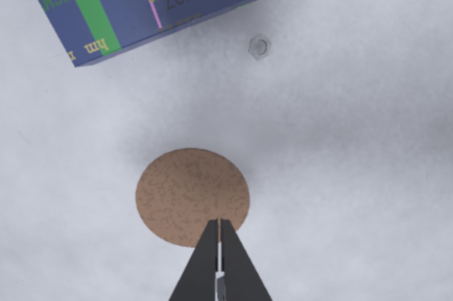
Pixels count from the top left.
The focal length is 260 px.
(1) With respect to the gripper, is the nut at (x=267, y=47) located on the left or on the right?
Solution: Right.
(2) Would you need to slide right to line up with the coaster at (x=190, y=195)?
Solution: No.
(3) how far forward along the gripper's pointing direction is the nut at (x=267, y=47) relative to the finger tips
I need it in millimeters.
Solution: 77 mm.
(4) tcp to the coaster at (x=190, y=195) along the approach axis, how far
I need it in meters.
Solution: 0.082 m.
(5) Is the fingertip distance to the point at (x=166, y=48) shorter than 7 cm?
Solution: No.
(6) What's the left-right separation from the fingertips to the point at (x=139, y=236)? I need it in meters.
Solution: Left: 0.074 m.
